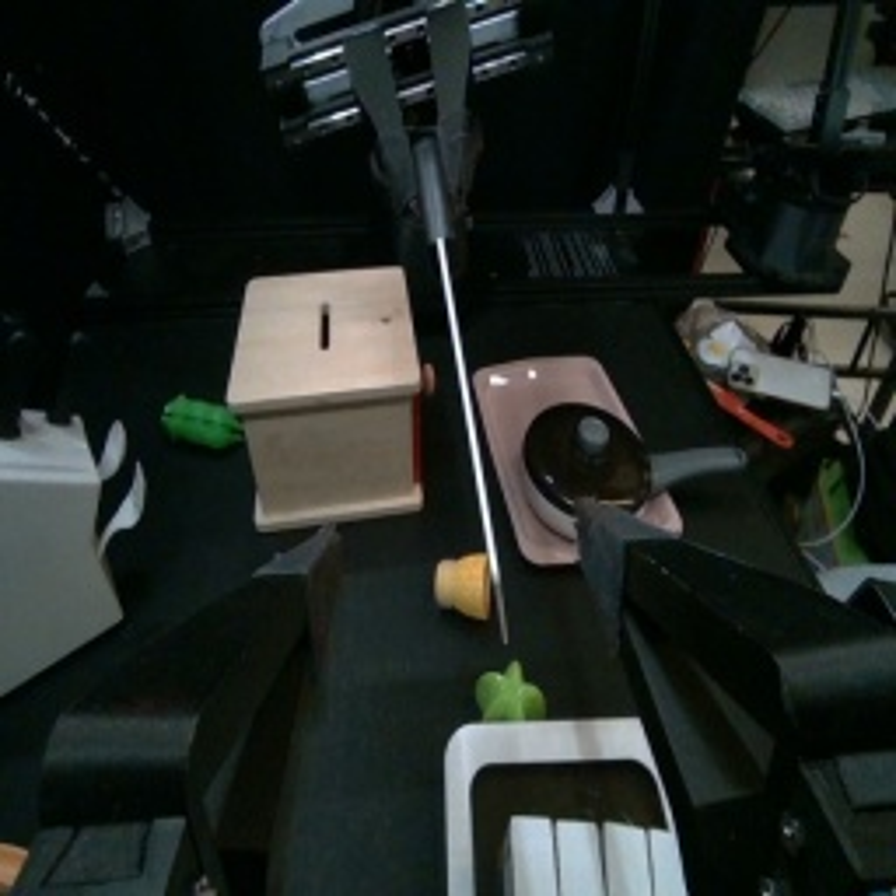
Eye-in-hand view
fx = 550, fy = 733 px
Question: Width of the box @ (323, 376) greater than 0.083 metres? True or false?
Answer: true

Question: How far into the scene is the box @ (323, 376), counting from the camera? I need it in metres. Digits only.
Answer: 0.408

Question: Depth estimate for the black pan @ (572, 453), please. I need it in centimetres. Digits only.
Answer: 45.0

